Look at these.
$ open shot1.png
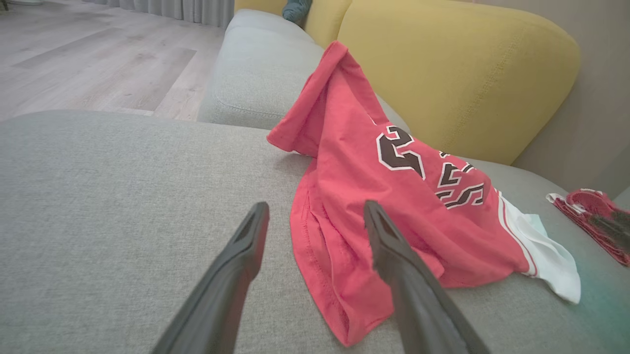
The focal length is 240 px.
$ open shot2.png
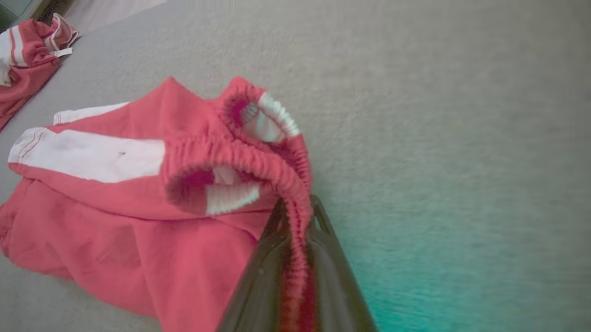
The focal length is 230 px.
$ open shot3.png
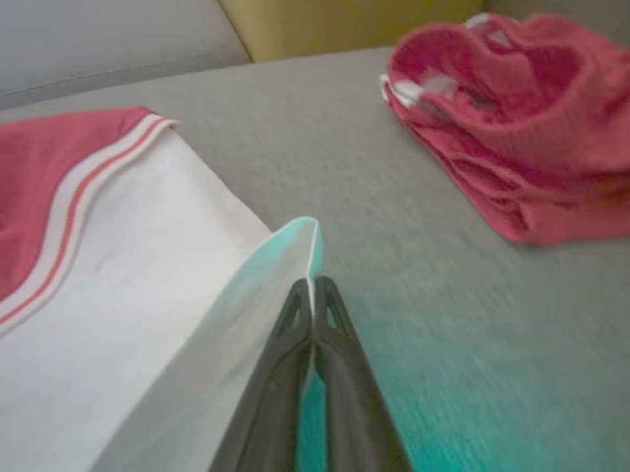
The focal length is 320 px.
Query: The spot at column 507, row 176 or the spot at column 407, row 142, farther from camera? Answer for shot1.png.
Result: spot at column 507, row 176
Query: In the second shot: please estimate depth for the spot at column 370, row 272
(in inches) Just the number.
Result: 4.1
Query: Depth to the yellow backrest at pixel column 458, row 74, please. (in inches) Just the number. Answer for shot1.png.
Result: 23.5
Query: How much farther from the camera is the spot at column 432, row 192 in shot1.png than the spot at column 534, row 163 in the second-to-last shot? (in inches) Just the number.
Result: 5.0
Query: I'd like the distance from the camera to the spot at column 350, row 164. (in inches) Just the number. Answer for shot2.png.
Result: 4.8
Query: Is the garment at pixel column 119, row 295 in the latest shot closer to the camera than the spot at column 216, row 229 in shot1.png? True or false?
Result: True
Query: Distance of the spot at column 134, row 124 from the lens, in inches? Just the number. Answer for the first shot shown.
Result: 12.0
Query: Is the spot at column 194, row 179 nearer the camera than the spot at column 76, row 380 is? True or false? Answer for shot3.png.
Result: False
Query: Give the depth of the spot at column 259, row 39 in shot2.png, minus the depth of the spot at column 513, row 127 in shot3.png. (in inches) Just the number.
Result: 2.1
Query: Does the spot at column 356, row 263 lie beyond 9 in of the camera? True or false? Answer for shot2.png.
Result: False
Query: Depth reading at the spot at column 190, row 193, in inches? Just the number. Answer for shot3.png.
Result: 5.2
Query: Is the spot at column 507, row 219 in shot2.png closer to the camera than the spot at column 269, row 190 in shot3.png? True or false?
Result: True
